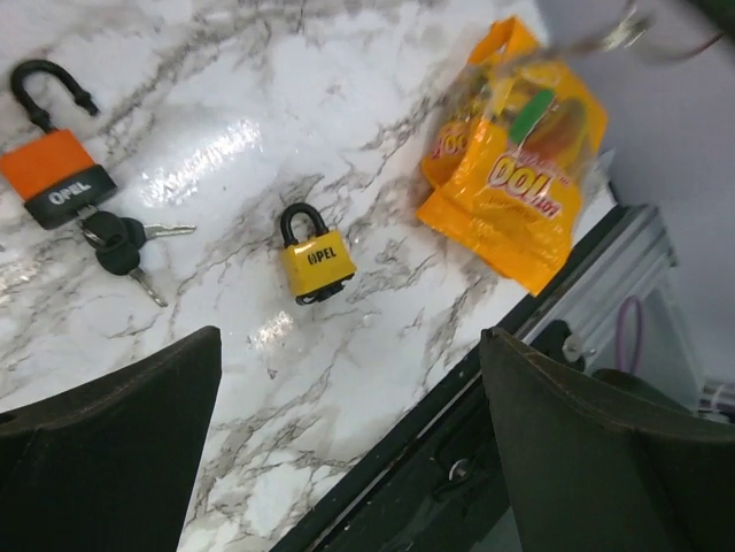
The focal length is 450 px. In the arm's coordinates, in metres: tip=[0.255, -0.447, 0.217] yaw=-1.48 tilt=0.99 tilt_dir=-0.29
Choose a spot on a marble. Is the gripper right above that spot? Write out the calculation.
Marble: pixel (246, 108)
Where the gripper would land: (228, 312)
Gap right in the picture ≈ 0.010 m
Gap up in the picture ≈ 0.143 m
Picture right, in the arm's axes = (cos(yaw), sin(yaw)) = (cos(-1.48), sin(-1.48)) = (0.091, -0.996)
Picture up, in the arm's axes = (-sin(yaw), cos(yaw)) = (0.996, 0.091)
Move = gap right × picture right + gap up × picture up = 0.010 × (0.091, -0.996) + 0.143 × (0.996, 0.091) = (0.143, 0.003) m
New position = tip + move = (0.255, -0.447) + (0.143, 0.003) = (0.398, -0.444) m
Length of the move = √(0.143² + 0.003²) = 0.143 m
Lined up (within 0.02 m)? 0.143 ≥ 0.02, so no
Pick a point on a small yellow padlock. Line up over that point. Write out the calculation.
Small yellow padlock: pixel (317, 265)
Where the gripper would land: (228, 312)
Gap right in the picture ≈ 0.055 m
Gap up in the picture ≈ 0.032 m
Picture right, in the arm's axes = (cos(yaw), sin(yaw)) = (cos(-1.48), sin(-1.48)) = (0.091, -0.996)
Picture up, in the arm's axes = (-sin(yaw), cos(yaw)) = (0.996, 0.091)
Move = gap right × picture right + gap up × picture up = 0.055 × (0.091, -0.996) + 0.032 × (0.996, 0.091) = (0.037, -0.052) m
New position = tip + move = (0.255, -0.447) + (0.037, -0.052) = (0.292, -0.499) m
Length of the move = √(0.037² + (-0.052)²) = 0.064 m
Lined up before moving (within 0.02 m)? 0.064 ≥ 0.02, so no
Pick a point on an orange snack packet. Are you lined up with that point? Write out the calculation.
Orange snack packet: pixel (507, 166)
Where the gripper would land: (228, 312)
Gap right in the picture ≈ 0.202 m
Gap up in the picture ≈ 0.112 m
Picture right, in the arm's axes = (cos(yaw), sin(yaw)) = (cos(-1.48), sin(-1.48)) = (0.091, -0.996)
Picture up, in the arm's axes = (-sin(yaw), cos(yaw)) = (0.996, 0.091)
Move = gap right × picture right + gap up × picture up = 0.202 × (0.091, -0.996) + 0.112 × (0.996, 0.091) = (0.130, -0.191) m
New position = tip + move = (0.255, -0.447) + (0.130, -0.191) = (0.385, -0.638) m
Length of the move = √(0.130² + (-0.191)²) = 0.231 m
Lined up (within 0.02 m)? 0.231 ≥ 0.02, so no
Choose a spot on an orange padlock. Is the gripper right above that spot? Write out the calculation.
Orange padlock: pixel (52, 173)
Where the gripper would land: (228, 312)
Gap right in the picture ≈ -0.101 m
Gap up in the picture ≈ 0.081 m
Picture right, in the arm's axes = (cos(yaw), sin(yaw)) = (cos(-1.48), sin(-1.48)) = (0.091, -0.996)
Picture up, in the arm's axes = (-sin(yaw), cos(yaw)) = (0.996, 0.091)
Move = gap right × picture right + gap up × picture up = -0.101 × (0.091, -0.996) + 0.081 × (0.996, 0.091) = (0.071, 0.108) m
New position = tip + move = (0.255, -0.447) + (0.071, 0.108) = (0.326, -0.339) m
Length of the move = √(0.071² + 0.108²) = 0.129 m
Lined up (within 0.02 m)? 0.129 ≥ 0.02, so no
